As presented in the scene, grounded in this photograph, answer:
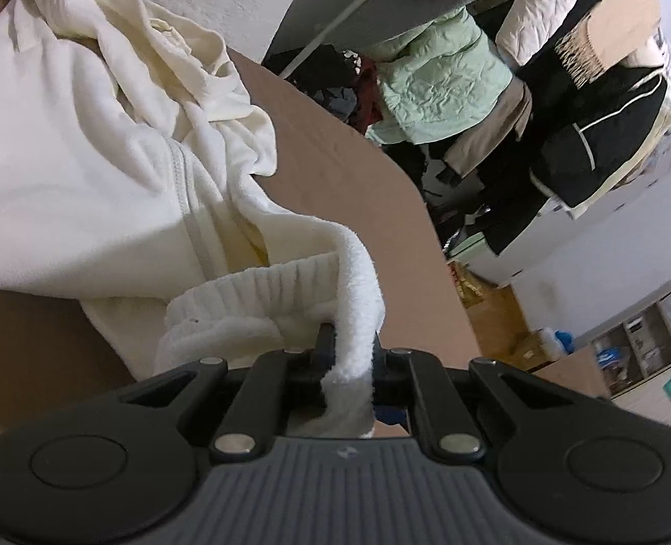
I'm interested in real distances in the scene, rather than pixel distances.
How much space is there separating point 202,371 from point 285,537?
0.056m

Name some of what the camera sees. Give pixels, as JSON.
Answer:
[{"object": "white garment", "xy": [58, 173]}, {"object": "brown tabletop", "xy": [350, 194]}]

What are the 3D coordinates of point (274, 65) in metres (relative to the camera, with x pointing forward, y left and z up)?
(1.011, 0.184, 0.611)

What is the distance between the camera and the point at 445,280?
0.660 meters

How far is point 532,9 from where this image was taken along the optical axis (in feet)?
1.812

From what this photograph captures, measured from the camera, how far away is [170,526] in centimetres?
4.3

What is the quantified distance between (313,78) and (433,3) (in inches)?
16.98

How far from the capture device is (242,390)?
0.271 feet

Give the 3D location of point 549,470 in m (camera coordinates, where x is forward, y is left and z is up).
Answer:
(0.051, -0.035, -0.034)

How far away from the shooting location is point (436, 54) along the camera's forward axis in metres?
0.932

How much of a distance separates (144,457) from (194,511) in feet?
0.052

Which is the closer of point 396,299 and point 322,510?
point 322,510

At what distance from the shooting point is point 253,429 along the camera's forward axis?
68mm

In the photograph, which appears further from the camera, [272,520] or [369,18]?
[369,18]

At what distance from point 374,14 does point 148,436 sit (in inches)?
40.10

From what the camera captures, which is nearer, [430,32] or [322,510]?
[322,510]

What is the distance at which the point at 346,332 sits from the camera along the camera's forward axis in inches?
4.39

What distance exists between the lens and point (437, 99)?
104.1 centimetres
